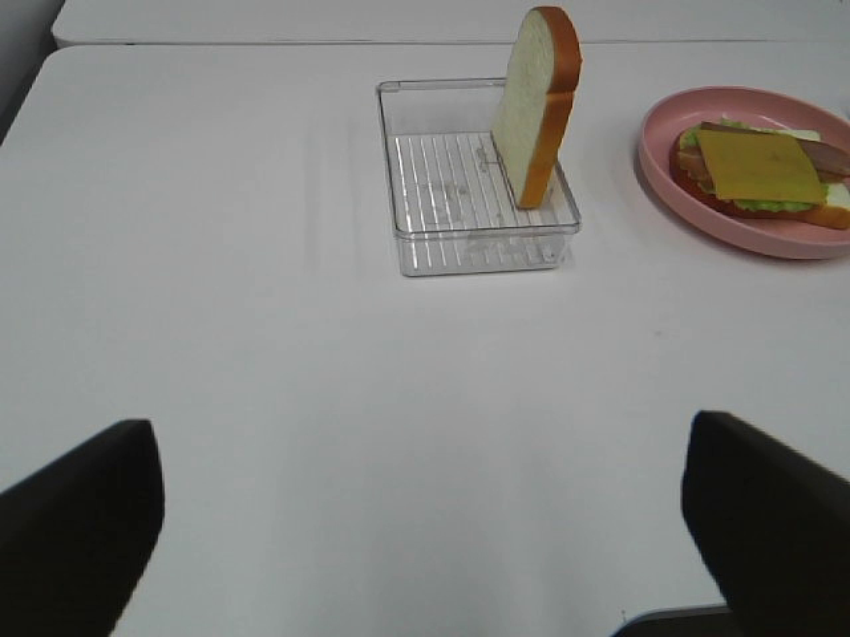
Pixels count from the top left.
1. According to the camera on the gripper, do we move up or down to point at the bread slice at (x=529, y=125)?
Up
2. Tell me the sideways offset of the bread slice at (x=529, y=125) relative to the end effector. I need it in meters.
Right 0.087 m
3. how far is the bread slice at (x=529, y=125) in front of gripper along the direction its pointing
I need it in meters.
0.405 m
